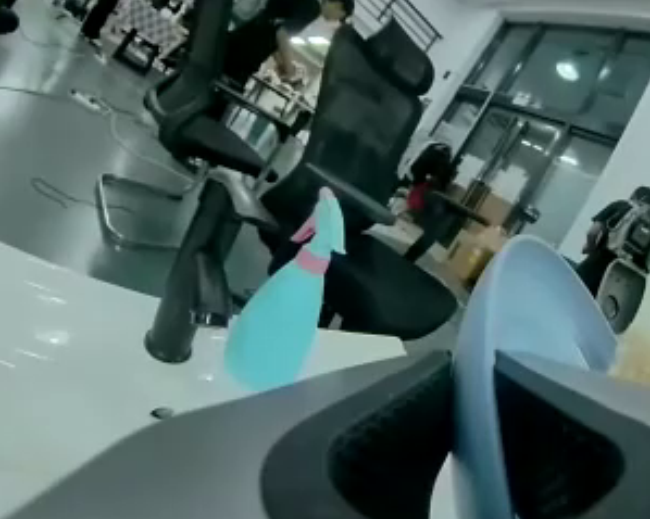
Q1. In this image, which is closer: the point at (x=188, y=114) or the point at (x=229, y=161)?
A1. The point at (x=188, y=114).

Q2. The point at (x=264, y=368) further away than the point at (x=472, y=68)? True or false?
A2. False.

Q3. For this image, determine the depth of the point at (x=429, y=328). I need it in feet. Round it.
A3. Approx. 3 feet.

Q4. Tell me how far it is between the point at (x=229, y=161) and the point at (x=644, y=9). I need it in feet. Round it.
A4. Approx. 17 feet.

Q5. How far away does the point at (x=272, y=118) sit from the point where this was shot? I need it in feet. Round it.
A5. Approx. 4 feet.

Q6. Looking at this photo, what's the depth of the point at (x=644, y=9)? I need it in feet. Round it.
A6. Approx. 7 feet.

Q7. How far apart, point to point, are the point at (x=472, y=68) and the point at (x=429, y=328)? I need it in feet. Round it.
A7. Approx. 19 feet.

